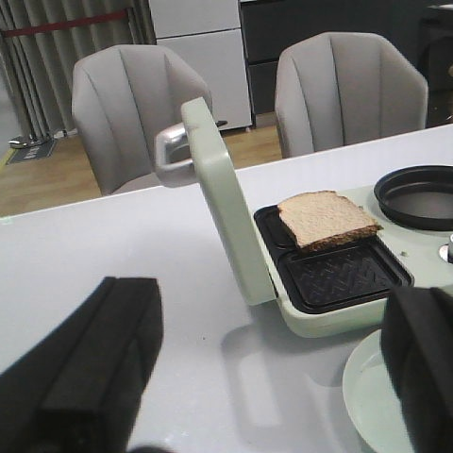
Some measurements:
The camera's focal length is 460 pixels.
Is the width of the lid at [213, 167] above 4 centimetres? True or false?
False.

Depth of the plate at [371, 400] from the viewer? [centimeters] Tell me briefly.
The distance between the lens and the plate at [371, 400] is 43.5 centimetres.

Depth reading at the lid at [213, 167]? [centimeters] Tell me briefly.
From where the picture was taken, the lid at [213, 167] is about 37.2 centimetres away.

